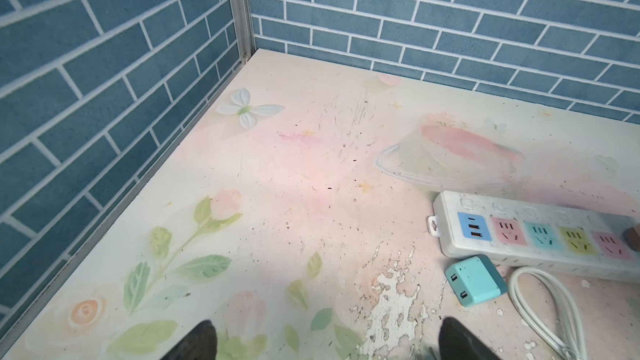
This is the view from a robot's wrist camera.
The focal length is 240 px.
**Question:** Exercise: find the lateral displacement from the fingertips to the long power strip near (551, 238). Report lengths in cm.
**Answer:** Right by 27.2 cm

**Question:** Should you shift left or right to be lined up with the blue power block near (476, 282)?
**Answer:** Right

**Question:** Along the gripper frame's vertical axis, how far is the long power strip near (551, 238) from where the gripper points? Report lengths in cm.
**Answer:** Down by 10.0 cm

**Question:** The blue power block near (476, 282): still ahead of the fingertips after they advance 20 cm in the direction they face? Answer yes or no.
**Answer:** No

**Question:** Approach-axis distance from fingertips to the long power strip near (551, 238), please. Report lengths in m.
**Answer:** 0.173 m

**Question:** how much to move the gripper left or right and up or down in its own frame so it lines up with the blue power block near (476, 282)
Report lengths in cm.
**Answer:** Right by 16.0 cm / down by 11.7 cm

